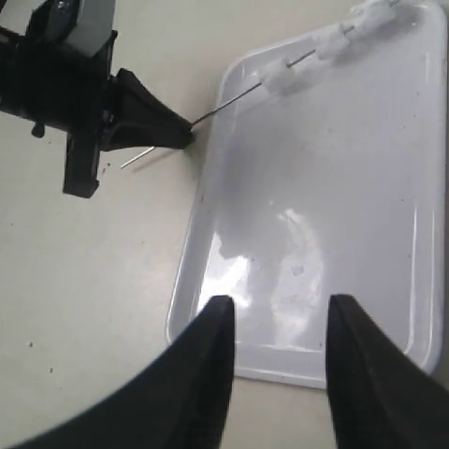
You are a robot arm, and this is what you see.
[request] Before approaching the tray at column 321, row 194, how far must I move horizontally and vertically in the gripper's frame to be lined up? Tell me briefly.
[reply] Move 2.9 centimeters to the right and 3.1 centimeters down.
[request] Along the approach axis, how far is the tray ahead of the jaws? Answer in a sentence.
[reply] The forward distance from the fingertips along the gripper's pointing direction to the tray is 19.7 centimeters.
